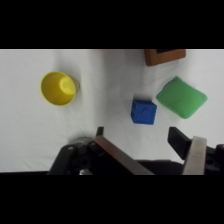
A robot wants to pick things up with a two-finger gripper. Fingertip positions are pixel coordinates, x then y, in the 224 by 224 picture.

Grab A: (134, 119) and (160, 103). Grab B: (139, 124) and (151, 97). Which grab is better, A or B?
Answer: B

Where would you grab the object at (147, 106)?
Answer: [[127, 108], [156, 112]]

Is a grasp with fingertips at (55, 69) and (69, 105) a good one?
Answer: Yes

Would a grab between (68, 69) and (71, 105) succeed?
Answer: Yes

